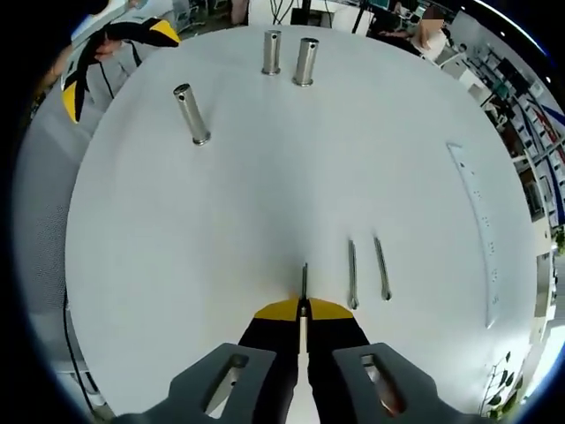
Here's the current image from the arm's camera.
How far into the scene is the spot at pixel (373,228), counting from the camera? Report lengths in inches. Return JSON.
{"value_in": 5.8}
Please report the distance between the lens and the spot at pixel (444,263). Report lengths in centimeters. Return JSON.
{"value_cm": 14.5}
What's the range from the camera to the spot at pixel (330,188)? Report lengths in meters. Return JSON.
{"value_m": 0.153}
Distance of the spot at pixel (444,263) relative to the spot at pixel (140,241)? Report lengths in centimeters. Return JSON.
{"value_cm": 29.3}
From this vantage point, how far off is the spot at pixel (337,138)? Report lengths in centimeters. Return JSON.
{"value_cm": 17.1}
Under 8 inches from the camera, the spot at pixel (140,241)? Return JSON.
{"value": true}
